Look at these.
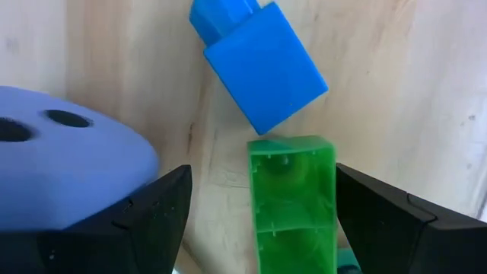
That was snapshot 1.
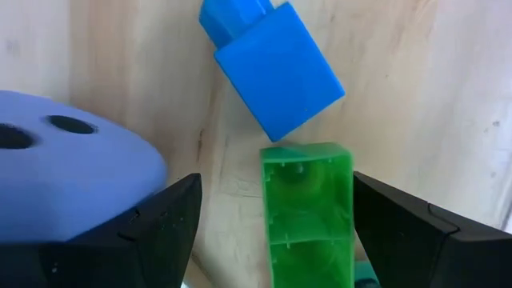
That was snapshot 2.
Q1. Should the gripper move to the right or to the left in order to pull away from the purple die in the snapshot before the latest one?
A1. right

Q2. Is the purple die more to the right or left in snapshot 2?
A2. left

